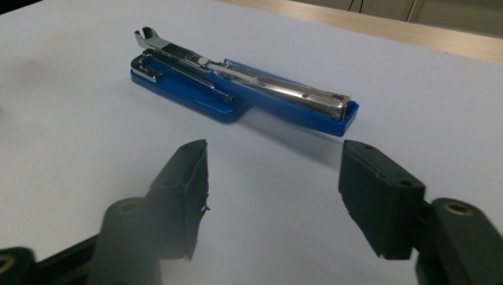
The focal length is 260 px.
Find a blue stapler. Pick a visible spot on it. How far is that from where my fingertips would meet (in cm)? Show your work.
Where the fingertips would meet: pixel (271, 157), depth ≈ 11.2 cm
Blue stapler: pixel (218, 88), depth ≈ 20.3 cm
Ahead = object depth - fingertip depth = 20.3 - 11.2 = 9.1 cm
Right of the fingertips ≈ -3.4 cm
Down from the fingertips ≈ -4.9 cm
Distance = √(ahead² + right² + down²) = √(9.1² + (-3.4)² + (-4.9)²) = 10.9 cm
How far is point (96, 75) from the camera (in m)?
0.269
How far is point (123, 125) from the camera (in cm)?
21.3
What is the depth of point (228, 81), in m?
0.192
